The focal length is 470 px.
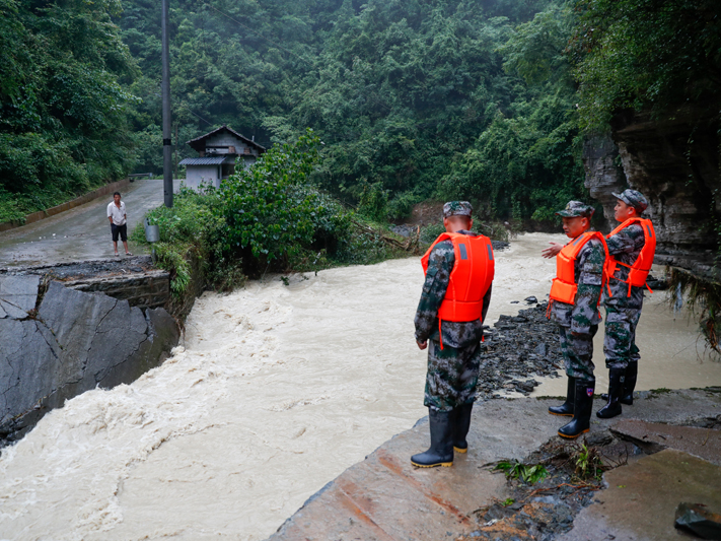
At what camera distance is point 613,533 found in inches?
94.0

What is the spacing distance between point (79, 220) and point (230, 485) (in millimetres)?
11191

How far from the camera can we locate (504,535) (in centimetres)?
253

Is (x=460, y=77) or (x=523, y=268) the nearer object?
(x=523, y=268)

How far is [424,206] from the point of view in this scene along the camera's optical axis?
32.2 metres

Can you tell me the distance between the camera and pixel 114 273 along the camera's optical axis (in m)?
7.40

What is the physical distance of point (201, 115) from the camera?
124ft

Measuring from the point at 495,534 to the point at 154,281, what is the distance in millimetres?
6520

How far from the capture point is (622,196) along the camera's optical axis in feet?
14.5

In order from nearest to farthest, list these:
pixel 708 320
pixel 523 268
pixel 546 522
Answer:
1. pixel 546 522
2. pixel 708 320
3. pixel 523 268

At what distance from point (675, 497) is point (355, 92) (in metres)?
35.6

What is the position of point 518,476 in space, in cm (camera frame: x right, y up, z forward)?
(103, -135, 309)

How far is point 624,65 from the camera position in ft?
26.7

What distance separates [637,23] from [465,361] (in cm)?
686

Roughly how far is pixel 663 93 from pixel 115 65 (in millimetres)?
22620

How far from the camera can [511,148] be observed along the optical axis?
27.8 m

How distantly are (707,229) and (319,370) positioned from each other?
915 cm

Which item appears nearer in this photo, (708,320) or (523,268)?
(708,320)

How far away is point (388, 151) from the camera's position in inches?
1300

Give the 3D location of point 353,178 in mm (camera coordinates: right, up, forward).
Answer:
(-504, 6458, 33062)

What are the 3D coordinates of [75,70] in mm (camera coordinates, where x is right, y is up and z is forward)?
(-10324, 7238, 17132)

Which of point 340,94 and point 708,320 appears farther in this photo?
point 340,94

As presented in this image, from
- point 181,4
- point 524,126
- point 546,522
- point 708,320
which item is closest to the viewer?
point 546,522
